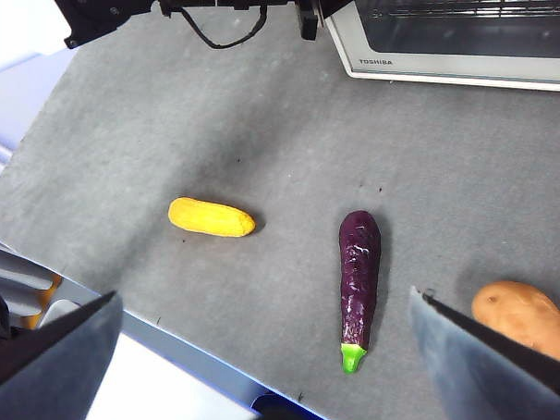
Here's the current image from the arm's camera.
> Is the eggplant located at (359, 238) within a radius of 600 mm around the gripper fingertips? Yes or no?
Yes
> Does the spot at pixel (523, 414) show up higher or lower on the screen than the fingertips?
Lower
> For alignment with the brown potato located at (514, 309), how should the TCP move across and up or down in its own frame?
Right: 0.197 m and down: 0.117 m
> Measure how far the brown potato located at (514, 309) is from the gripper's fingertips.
Around 0.288 m
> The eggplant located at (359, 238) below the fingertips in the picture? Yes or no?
No
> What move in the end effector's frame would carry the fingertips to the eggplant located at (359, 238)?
Right: 0.094 m, down: 0.103 m and forward: 0.286 m
